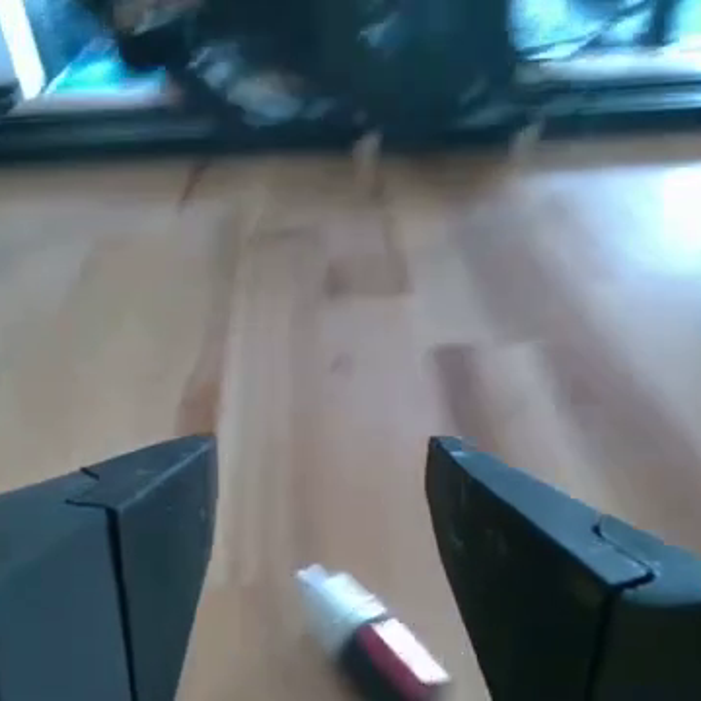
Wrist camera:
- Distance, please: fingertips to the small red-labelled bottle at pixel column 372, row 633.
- ~9cm
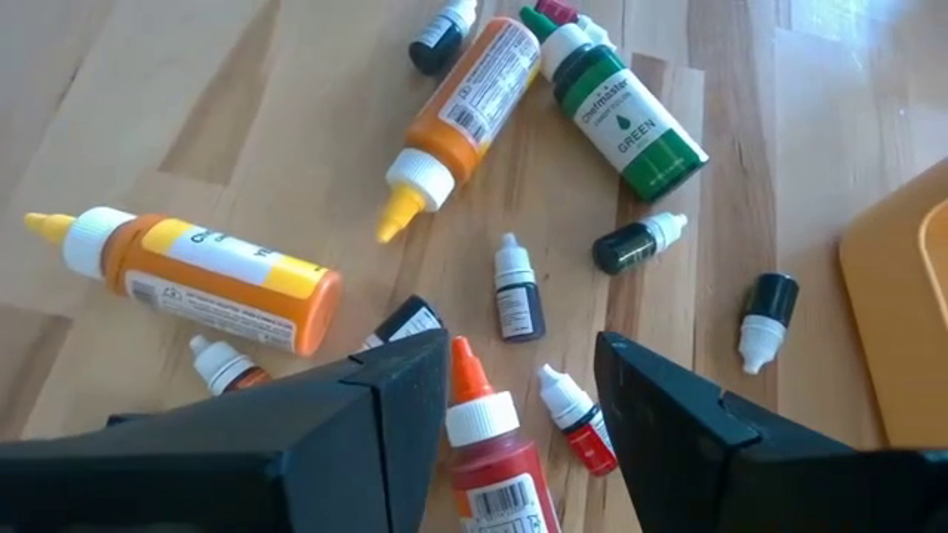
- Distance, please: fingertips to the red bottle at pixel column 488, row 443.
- ~8cm
